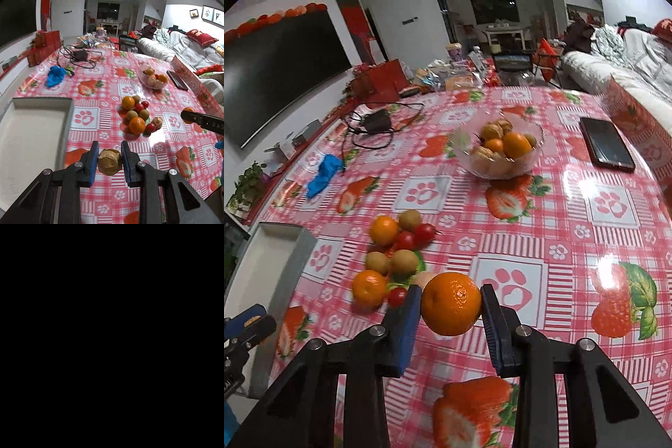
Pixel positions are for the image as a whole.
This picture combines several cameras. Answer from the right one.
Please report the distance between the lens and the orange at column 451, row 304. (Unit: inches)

3.8 in

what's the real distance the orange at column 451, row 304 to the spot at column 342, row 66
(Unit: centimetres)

306.8 cm

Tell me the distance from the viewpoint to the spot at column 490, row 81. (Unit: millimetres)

786 mm

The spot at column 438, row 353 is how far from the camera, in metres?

0.161 m

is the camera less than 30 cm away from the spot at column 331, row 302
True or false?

True

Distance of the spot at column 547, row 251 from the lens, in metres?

0.197 m

